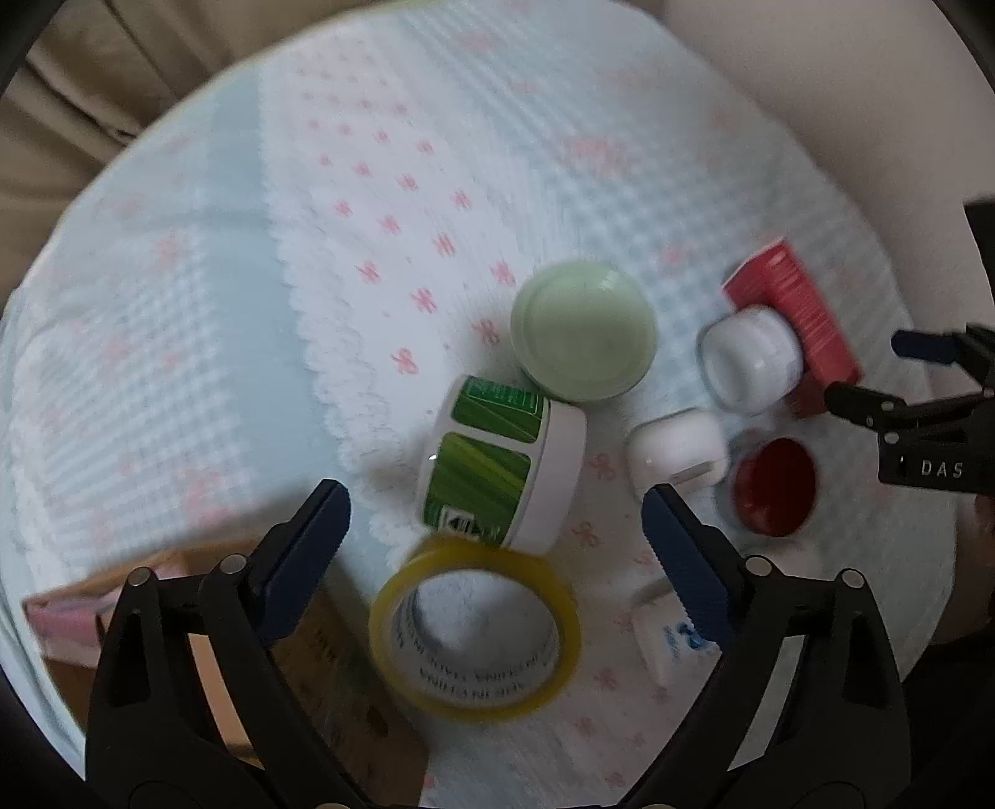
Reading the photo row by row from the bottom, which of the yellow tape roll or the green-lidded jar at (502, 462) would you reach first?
the yellow tape roll

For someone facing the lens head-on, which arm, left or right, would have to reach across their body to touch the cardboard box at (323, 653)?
left

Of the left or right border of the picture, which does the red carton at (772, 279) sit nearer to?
right

